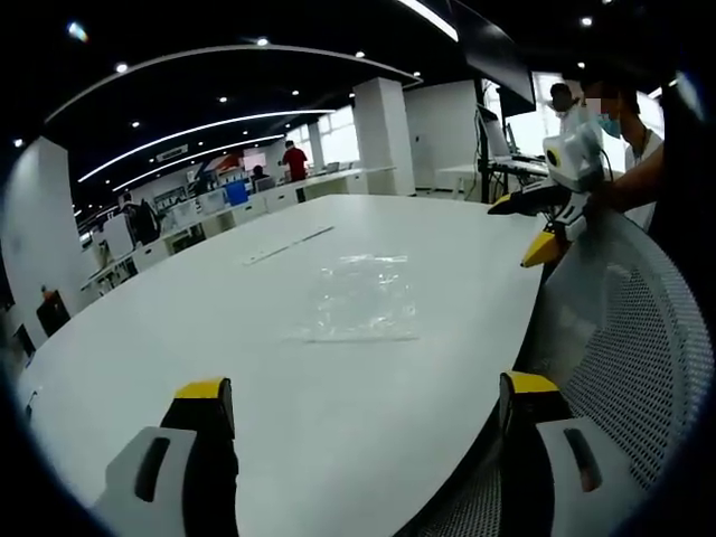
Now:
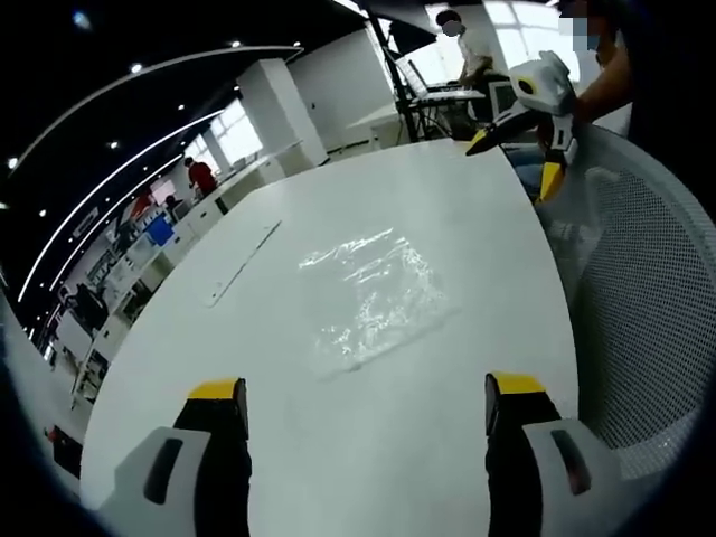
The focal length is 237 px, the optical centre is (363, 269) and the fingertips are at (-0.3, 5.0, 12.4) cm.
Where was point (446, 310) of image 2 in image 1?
[408, 333]
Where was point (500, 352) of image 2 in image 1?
[427, 380]
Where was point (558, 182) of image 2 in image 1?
[553, 256]
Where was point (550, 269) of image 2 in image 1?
[518, 335]
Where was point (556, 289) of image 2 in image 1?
[512, 348]
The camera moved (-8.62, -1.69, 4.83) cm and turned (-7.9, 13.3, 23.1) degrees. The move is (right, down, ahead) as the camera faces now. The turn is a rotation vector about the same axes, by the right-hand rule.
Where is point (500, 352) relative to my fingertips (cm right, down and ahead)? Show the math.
Same point in image 1: (427, 380)
Lens distortion: too large to triangulate
Estimated depth ~ 18.2 cm
Right of the camera ~ 12.6 cm
Down from the camera ~ 7.7 cm
From the fingertips = (right, down, depth) - fingertips = (12.6, 7.7, 18.2) - (-0.3, 5.0, 12.4) = (12.9, 2.7, 5.8) cm
Is that point where the fingertips would close? no
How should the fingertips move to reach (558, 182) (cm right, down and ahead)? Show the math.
Same point in image 1: (553, 256)
Lens distortion: too large to triangulate
Estimated depth ~ 17.7 cm
Right of the camera ~ 21.0 cm
Down from the camera ~ -9.3 cm
From the fingertips = (right, down, depth) - fingertips = (21.0, -9.3, 17.7) - (-0.3, 5.0, 12.4) = (21.3, -14.3, 5.3) cm
Is that point where the fingertips would close? no
